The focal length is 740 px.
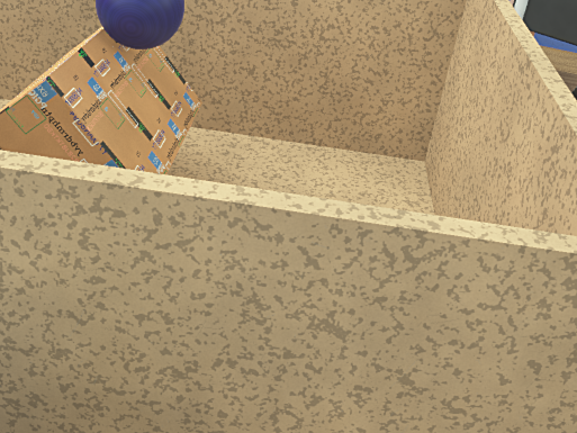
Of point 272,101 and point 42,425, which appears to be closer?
point 42,425

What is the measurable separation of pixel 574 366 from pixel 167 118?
31.6 centimetres

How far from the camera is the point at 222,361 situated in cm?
27.0

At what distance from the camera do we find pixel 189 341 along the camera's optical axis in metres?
0.266

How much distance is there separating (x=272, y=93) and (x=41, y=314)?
0.399 m

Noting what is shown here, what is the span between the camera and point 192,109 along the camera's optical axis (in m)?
0.541

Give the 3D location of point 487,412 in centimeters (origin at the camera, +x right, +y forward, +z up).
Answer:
(7.3, 27.4, -7.2)

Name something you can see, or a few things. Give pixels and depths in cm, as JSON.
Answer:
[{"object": "box", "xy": [100, 109], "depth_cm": 41.7}, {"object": "ball", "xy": [140, 3], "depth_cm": 44.5}]

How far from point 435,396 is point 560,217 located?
103 mm

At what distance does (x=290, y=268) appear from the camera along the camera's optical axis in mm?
246

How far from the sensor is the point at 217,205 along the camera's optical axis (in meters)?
0.235

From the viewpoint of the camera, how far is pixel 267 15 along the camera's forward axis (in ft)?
1.952

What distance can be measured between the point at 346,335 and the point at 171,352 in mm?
65

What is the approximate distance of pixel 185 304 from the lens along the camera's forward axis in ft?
0.844

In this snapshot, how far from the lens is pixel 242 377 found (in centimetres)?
27.4

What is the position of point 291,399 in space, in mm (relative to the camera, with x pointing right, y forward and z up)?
(1, 278, -69)
